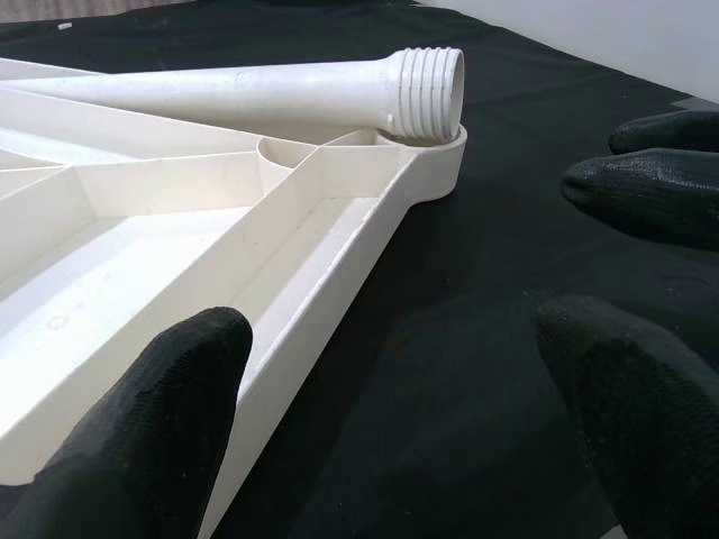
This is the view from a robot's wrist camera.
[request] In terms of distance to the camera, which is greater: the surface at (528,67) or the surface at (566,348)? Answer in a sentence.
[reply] The surface at (528,67) is the more distant one.
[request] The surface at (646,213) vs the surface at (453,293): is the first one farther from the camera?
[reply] No.
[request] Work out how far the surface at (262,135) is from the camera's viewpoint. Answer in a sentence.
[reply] That's 277 mm.
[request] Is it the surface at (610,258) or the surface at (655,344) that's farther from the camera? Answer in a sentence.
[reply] The surface at (610,258) is further.
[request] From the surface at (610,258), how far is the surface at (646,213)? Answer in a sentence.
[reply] They're about 130 mm apart.
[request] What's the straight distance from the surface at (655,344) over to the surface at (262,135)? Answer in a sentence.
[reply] My estimate is 250 mm.
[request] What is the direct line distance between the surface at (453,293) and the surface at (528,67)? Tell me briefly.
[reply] Looks like 410 mm.
